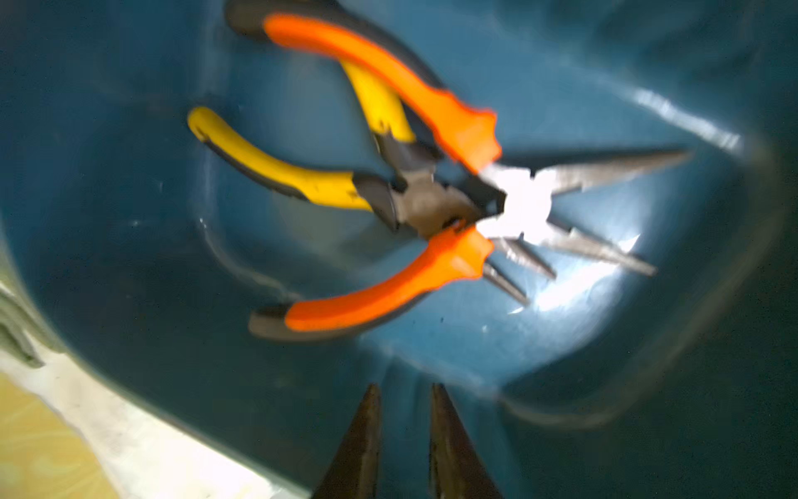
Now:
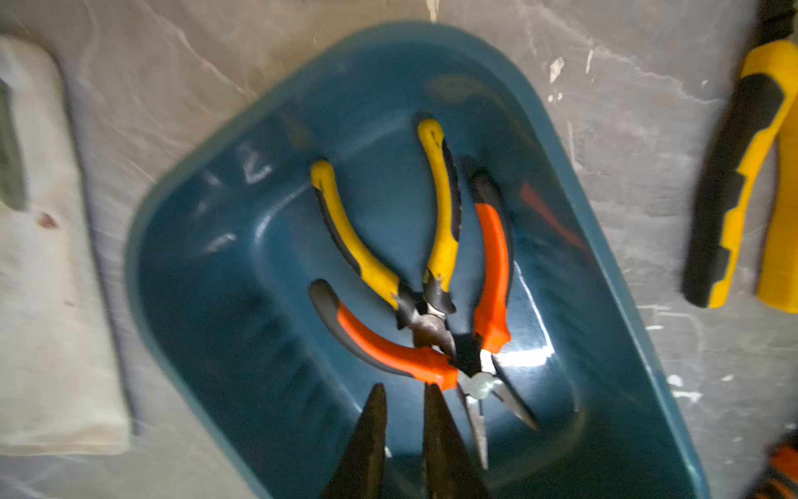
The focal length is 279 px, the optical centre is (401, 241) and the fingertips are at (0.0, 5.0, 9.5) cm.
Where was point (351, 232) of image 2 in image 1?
[269, 160]
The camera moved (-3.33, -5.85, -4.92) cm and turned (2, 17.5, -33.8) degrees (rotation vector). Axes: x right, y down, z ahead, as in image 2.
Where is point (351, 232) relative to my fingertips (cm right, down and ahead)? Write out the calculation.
In image 1: (269, 160)
Lens distortion: small
With the camera's turn undone = (269, 160) rotated by (-2, -17.5, 33.8) degrees = (236, 60)
Disparity in y = 60 − 232 = -172 px
Pixels from centre = 60 − 241 = -181 px
Depth = (focal length × move down − pixels from centre × move ahead) ÷ disparity = (279 × (-5.85) − (-181) × (-4.92)) ÷ (-172) = (-1632.15 − 890.52) ÷ (-172) = -2522.67 ÷ (-172) = 14.7 cm
Right of the camera = (x − centre x) × depth ÷ focal length = (351 − 401) × 14.7 ÷ 279 = -2.6 cm
Down from the camera = (y − centre y) × depth ÷ focal length = (232 − 241) × 14.7 ÷ 279 = -0.5 cm
From the fingertips = (right, down, depth) − fingertips = (-2.6, -0.5, 14.7) − (0.0, 5.0, 9.5) = (-2.6, -5.5, 5.2) cm
Between the fingers? no
